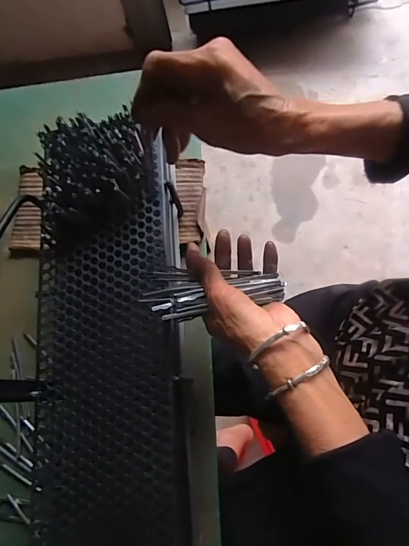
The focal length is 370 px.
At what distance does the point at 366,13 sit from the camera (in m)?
1.263

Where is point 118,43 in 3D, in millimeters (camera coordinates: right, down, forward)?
(-322, -858, 1466)

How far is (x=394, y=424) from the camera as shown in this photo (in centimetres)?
30.6

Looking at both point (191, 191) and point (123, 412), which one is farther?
point (191, 191)

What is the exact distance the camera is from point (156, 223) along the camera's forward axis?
0.406 meters

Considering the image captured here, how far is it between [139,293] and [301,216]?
2.714 feet

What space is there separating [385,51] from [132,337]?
1.329 m

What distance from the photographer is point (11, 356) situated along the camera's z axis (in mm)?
476

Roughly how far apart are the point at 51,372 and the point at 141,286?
126 mm

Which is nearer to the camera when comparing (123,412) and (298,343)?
(298,343)

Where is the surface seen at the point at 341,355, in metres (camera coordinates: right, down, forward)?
(0.145, 0.088, 0.375)

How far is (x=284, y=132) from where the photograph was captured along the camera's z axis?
29.6 cm

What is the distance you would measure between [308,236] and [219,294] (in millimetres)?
824

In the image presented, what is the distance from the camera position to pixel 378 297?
40.1cm

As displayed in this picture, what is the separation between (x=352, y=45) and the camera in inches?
53.62

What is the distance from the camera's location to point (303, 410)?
26.2 cm

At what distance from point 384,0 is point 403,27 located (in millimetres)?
182

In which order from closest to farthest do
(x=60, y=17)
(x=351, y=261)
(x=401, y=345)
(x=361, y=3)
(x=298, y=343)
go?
(x=298, y=343) → (x=401, y=345) → (x=351, y=261) → (x=361, y=3) → (x=60, y=17)

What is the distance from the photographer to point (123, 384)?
0.362 m

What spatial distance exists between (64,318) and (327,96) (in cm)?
115.5

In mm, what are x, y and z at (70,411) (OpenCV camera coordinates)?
(-131, 137, 356)

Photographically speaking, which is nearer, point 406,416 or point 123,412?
point 406,416

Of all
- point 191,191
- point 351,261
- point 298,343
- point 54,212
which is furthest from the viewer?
point 351,261
